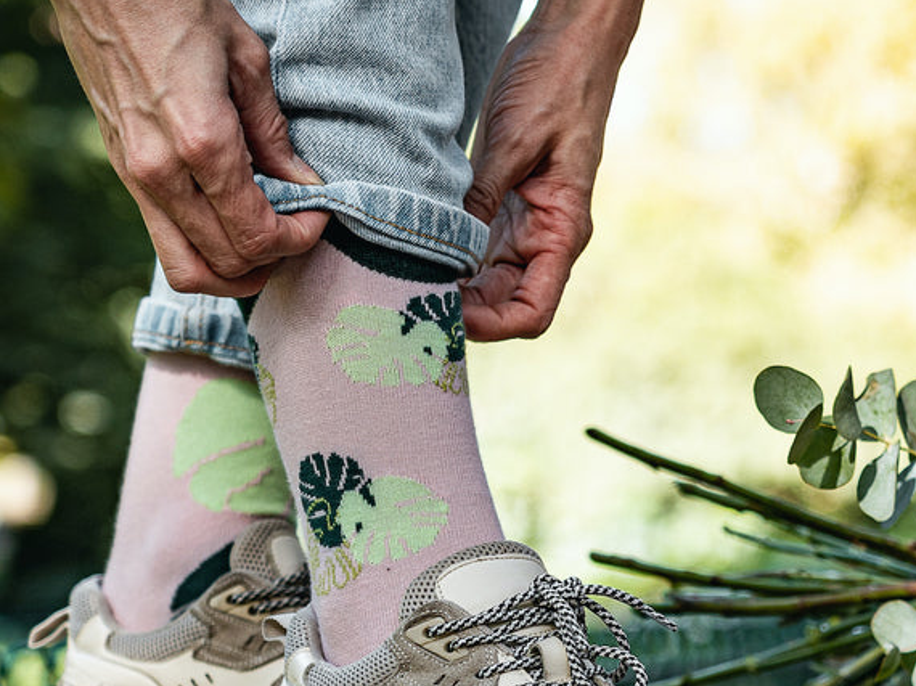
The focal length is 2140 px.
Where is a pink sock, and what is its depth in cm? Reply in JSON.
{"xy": [372, 437], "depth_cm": 97.9}
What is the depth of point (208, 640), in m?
1.16
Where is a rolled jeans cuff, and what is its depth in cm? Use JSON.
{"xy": [391, 219], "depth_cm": 96.0}
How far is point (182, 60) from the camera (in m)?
0.90
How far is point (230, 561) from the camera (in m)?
1.17
